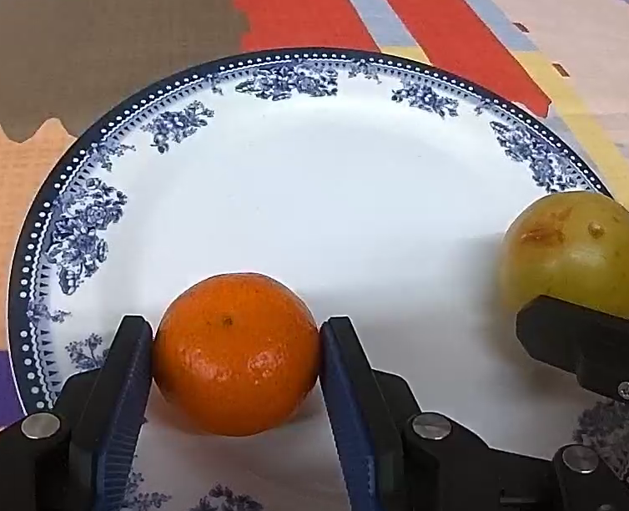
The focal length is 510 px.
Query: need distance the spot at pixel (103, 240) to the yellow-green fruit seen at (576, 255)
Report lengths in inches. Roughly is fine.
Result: About 5in.
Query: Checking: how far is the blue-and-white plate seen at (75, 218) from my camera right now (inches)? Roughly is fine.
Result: Estimated at 6in.
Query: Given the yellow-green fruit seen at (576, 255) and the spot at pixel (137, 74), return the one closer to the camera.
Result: The yellow-green fruit seen at (576, 255) is nearer.
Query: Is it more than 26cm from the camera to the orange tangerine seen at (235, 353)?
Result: no
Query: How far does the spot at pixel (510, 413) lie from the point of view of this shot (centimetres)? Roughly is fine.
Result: 14cm or so.
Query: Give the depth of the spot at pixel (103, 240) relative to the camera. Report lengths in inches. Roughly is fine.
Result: 6in.
